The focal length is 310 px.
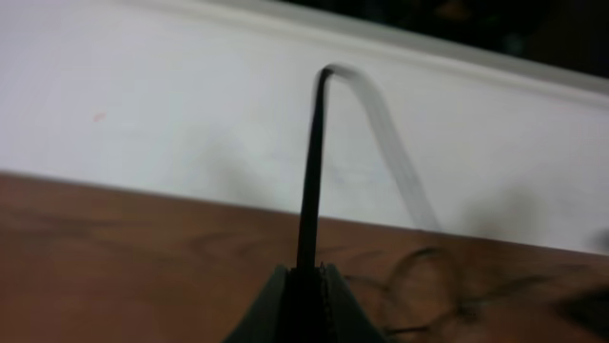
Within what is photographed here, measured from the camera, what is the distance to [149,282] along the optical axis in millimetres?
489

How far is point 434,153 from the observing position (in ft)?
1.76

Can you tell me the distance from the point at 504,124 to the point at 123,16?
574 millimetres

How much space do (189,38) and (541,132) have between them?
564mm

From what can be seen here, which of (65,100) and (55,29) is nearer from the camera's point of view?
(55,29)

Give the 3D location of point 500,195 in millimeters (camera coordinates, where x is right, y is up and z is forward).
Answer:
(386, -48, 612)

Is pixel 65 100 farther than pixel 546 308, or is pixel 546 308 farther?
pixel 546 308

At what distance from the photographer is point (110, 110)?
0.48 metres

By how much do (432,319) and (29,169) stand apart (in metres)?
0.79

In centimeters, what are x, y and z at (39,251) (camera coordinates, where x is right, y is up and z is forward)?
(-42.3, -12.5, 48.5)

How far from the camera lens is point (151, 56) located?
421mm

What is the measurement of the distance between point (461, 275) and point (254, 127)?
0.51 metres

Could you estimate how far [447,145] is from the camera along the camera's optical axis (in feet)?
1.72

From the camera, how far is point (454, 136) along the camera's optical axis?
51.3cm

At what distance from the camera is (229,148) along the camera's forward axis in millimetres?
529

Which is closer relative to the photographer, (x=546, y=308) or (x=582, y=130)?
(x=582, y=130)

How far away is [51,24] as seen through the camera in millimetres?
392
